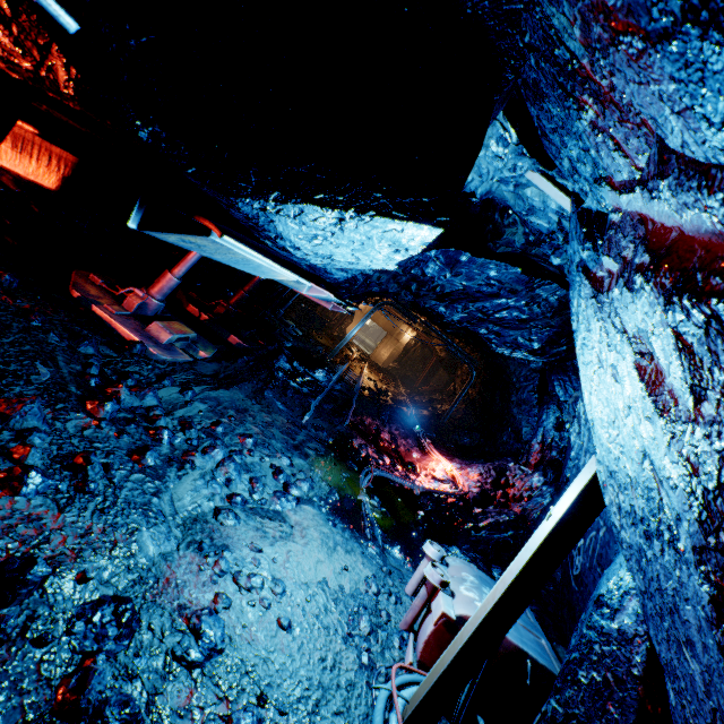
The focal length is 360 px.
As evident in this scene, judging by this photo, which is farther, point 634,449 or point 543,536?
point 543,536

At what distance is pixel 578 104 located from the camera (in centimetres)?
110

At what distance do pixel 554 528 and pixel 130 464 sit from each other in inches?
132

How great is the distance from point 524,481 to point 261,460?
6.62 m

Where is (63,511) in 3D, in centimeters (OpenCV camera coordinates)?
(-192, 97, 234)

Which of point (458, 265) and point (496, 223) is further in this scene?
point (458, 265)

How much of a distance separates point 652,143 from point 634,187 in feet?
0.56

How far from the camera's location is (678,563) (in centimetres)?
118

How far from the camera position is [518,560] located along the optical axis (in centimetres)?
261

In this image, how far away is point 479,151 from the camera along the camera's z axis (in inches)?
59.1

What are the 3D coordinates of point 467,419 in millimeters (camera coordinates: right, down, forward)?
(4317, 2331, 14773)

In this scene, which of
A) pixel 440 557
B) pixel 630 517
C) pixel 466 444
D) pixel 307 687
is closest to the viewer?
pixel 630 517

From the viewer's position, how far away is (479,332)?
660 cm

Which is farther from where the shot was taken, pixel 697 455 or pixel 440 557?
pixel 440 557

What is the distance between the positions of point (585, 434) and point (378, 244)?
396cm

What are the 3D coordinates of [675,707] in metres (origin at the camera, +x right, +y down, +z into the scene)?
(1.34, 1.47, 1.54)

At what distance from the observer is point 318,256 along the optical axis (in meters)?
2.33

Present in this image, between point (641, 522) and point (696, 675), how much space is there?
48 cm

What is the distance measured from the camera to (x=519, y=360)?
10141 millimetres

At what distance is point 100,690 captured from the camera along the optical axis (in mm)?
1757

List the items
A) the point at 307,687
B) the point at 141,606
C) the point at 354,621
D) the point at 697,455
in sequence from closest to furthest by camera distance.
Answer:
the point at 697,455, the point at 141,606, the point at 307,687, the point at 354,621

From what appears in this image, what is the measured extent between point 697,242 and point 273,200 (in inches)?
54.5

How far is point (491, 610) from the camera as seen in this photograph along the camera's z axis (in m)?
2.59
